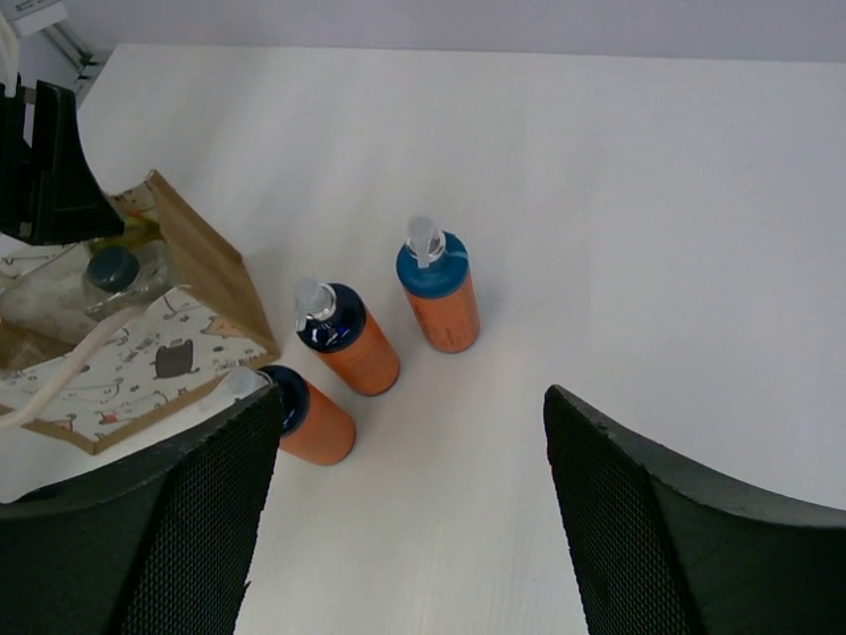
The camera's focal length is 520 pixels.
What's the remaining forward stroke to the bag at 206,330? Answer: 21.4 centimeters in the pointing direction.
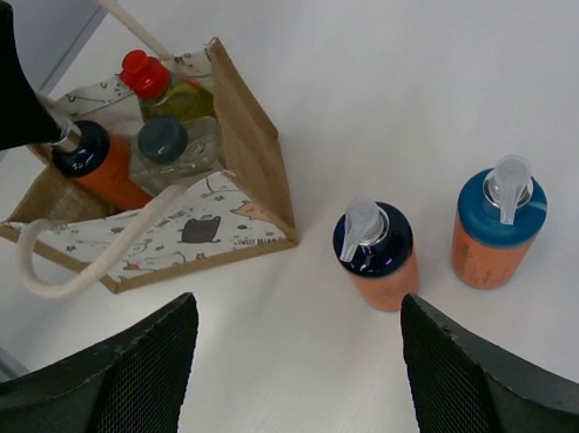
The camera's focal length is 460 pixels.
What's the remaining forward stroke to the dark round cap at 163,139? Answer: 18.9 centimeters in the pointing direction.
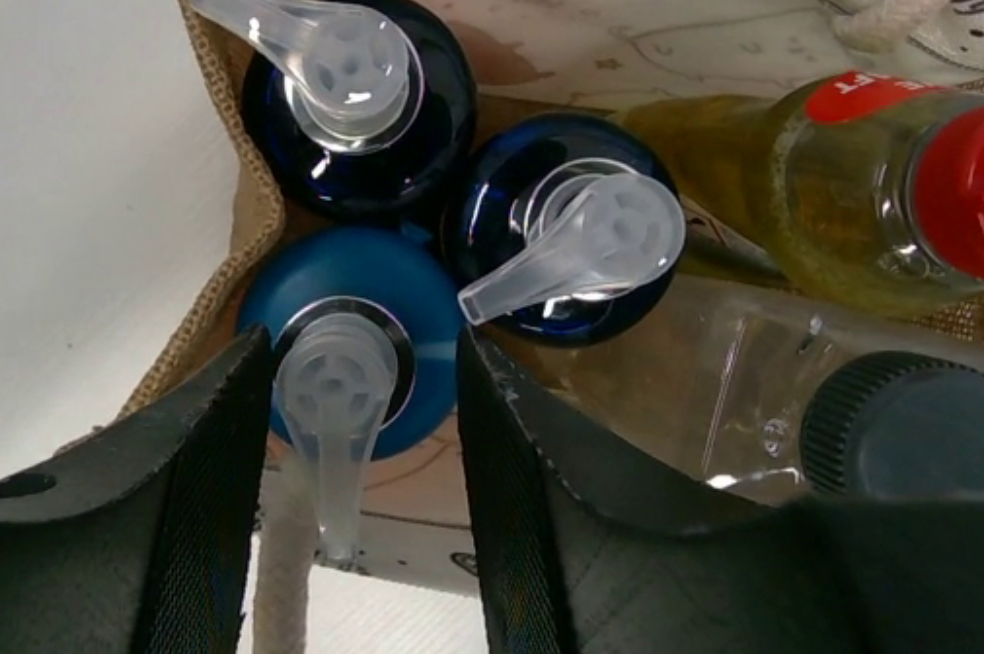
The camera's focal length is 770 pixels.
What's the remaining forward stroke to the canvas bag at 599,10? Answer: 9.4 centimeters in the pointing direction.
